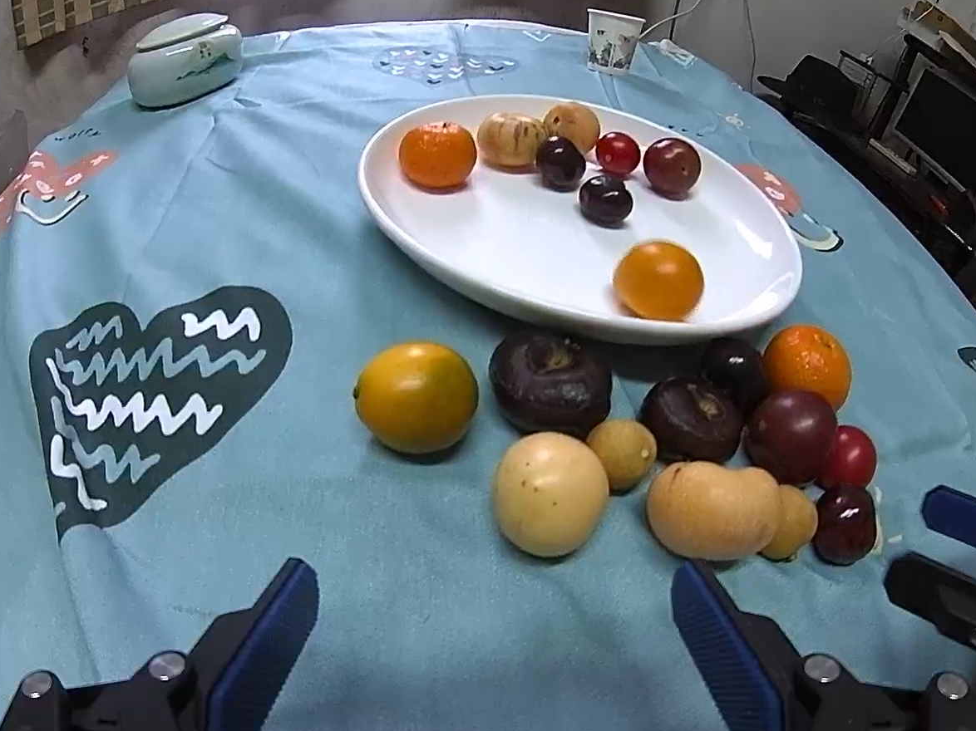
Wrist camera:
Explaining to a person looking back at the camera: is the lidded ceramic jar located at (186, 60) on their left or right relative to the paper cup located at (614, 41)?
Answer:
Right.
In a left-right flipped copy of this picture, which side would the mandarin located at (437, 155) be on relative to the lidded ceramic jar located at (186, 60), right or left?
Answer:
Left.
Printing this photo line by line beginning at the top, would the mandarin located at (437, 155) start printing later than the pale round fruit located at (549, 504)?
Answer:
No.
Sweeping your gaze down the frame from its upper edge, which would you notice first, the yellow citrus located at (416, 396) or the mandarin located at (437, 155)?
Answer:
The mandarin.
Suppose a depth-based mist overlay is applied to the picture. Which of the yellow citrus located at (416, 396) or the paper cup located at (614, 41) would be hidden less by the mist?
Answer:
The yellow citrus.
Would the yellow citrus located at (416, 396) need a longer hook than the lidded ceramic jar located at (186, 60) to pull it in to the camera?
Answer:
No.
